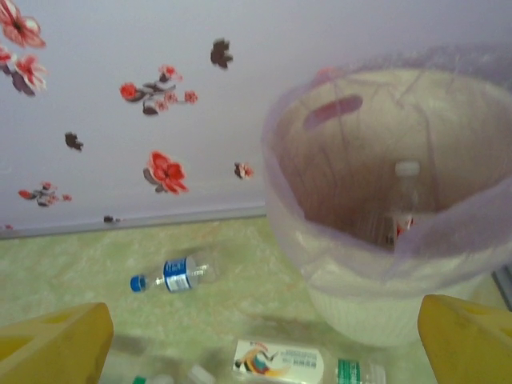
Planning a pinch grasp on the blue-labelled bottle @ (180,275): how wide is it? I need it in cm.
Answer:
5.6 cm
I need the actual distance from the blue-labelled bottle @ (180,275) to the little white cap @ (406,168), not the on-screen one. I need it in cm.
Answer:
39.6 cm
Tell me the actual length of the blue-labelled bottle @ (180,275). I need it in cm.
Answer:
15.8 cm
From this vantage point, how far off is the little white cap @ (406,168)? I need it in cm.
Answer:
44.5 cm
